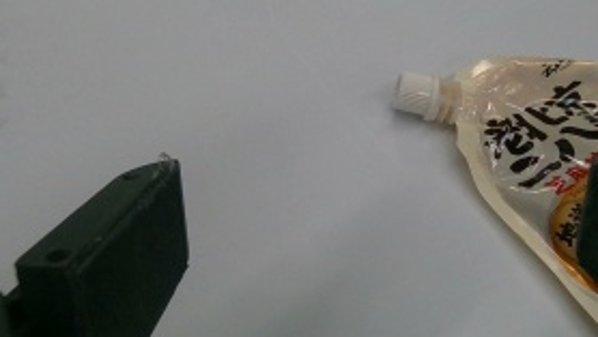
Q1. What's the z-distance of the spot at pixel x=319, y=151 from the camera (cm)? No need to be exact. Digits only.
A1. 20

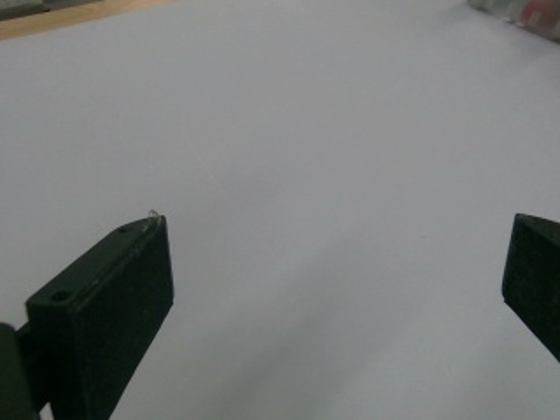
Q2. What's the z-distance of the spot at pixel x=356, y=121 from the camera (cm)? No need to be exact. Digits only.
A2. 26

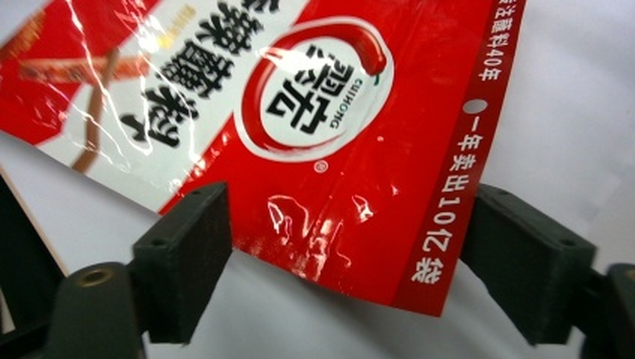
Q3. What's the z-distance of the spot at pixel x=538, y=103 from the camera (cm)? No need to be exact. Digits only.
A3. 14

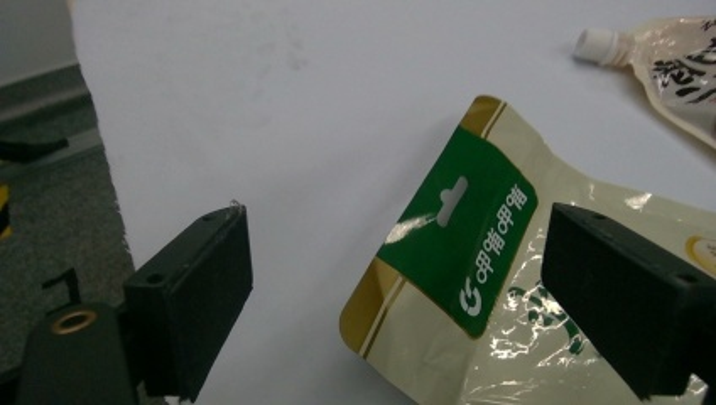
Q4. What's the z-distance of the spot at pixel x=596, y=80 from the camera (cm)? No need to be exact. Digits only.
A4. 22

